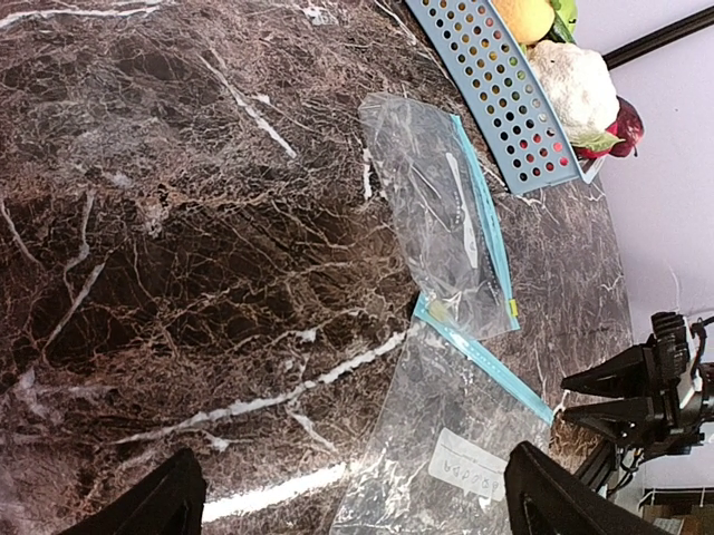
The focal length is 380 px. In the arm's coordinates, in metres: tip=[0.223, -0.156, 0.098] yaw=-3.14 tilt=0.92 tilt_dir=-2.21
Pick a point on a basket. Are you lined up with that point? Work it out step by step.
Basket: at (484, 60)
Where the gripper would land, going straight down: (235, 429)
Error right in the picture ~ 0.192 m
Error up in the picture ~ 0.302 m
Picture right, in the arm's axes = (cos(yaw), sin(yaw)) = (cos(-3.14), sin(-3.14)) = (-1.000, -0.002)
Picture up, in the arm's axes = (-sin(yaw), cos(yaw)) = (0.002, -1.000)
Move = error right * picture right + error up * picture up = 0.192 * (-1.000, -0.002) + 0.302 * (0.002, -1.000) = (-0.191, -0.302) m
New position = tip + move = (0.223, -0.156) + (-0.191, -0.302) = (0.032, -0.458) m
Distance to move = sqrt((-0.191)**2 + (-0.302)**2) = 0.357 m
Lined up (within 0.02 m)? 0.357 >= 0.02, so no
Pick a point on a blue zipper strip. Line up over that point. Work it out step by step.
Blue zipper strip: at (484, 203)
Where the gripper would land, going straight down: (235, 429)
Error right in the picture ~ 0.202 m
Error up in the picture ~ 0.164 m
Picture right, in the arm's axes = (cos(yaw), sin(yaw)) = (cos(-3.14), sin(-3.14)) = (-1.000, -0.002)
Picture up, in the arm's axes = (-sin(yaw), cos(yaw)) = (0.002, -1.000)
Move = error right * picture right + error up * picture up = 0.202 * (-1.000, -0.002) + 0.164 * (0.002, -1.000) = (-0.202, -0.164) m
New position = tip + move = (0.223, -0.156) + (-0.202, -0.164) = (0.021, -0.320) m
Distance to move = sqrt((-0.202)**2 + (-0.164)**2) = 0.260 m
Already lined up (within 0.02 m)? 0.260 >= 0.02, so no
